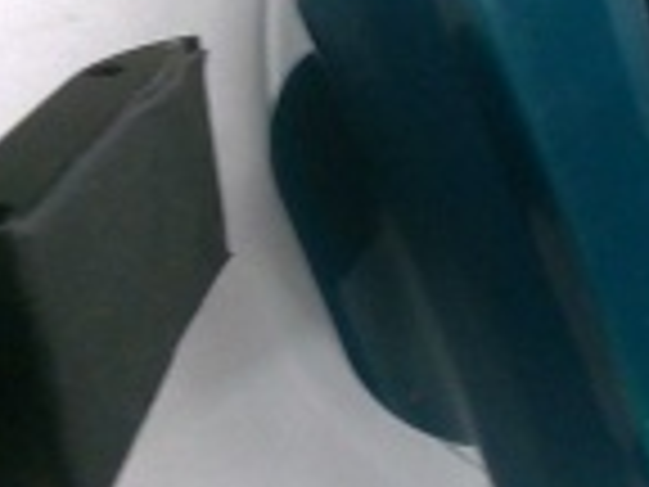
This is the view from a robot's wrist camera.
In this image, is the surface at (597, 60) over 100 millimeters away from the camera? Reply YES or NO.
NO
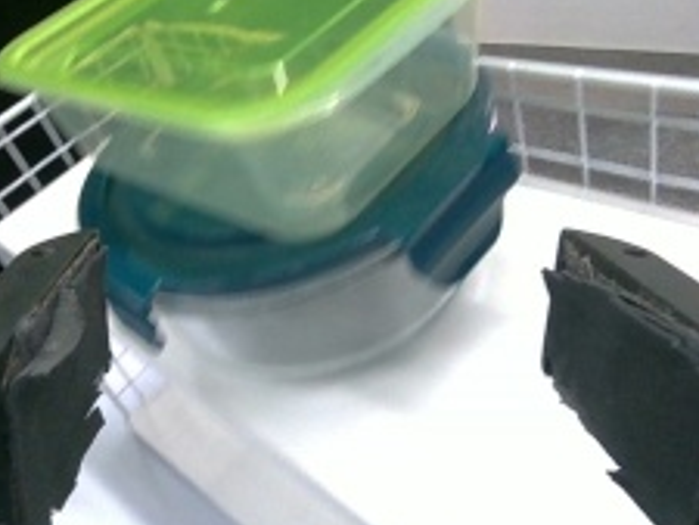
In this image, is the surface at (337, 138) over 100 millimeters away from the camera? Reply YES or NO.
YES
